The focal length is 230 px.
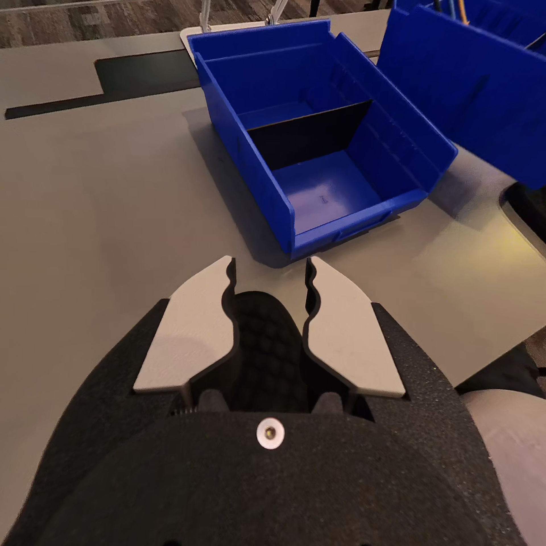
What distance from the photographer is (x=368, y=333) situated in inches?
3.13

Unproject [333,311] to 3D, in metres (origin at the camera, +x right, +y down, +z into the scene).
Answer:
(0.023, 0.015, 0.088)

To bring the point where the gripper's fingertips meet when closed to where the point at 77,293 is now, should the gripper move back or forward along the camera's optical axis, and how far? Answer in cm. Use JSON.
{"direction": "forward", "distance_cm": 10.9}

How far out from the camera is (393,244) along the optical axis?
0.32 m

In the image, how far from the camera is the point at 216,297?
0.310 feet

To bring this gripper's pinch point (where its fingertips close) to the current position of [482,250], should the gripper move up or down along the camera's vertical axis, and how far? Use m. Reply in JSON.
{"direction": "up", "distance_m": 0.024}

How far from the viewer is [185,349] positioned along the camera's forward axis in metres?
0.07

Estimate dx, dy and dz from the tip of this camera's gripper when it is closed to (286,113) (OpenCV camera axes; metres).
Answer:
(0.024, -0.270, 0.256)

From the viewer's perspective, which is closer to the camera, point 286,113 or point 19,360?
point 19,360

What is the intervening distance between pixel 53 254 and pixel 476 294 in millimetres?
530

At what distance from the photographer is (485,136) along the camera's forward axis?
0.29 m

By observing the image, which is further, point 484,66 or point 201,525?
point 484,66

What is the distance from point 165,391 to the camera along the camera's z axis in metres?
0.06

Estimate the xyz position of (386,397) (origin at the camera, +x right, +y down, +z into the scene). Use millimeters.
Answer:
(30, 33, 61)

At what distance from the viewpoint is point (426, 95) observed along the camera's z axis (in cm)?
30.7

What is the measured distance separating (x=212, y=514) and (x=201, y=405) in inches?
0.83

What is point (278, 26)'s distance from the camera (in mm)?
313

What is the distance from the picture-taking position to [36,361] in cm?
22.6

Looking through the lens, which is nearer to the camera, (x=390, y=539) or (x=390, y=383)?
(x=390, y=539)

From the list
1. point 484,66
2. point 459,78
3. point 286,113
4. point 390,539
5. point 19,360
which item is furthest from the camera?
point 286,113

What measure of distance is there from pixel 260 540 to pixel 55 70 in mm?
633

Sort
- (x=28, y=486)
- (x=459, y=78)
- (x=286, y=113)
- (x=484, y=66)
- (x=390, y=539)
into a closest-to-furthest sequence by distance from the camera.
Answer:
(x=390, y=539) < (x=28, y=486) < (x=484, y=66) < (x=459, y=78) < (x=286, y=113)

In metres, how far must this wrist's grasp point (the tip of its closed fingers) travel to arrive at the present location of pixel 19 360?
0.28

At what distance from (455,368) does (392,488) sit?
0.30 meters

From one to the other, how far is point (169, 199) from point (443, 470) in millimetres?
348

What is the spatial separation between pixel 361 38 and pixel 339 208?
0.49 metres

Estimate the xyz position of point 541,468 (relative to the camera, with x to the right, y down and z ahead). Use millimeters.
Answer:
(266, 194, 226)
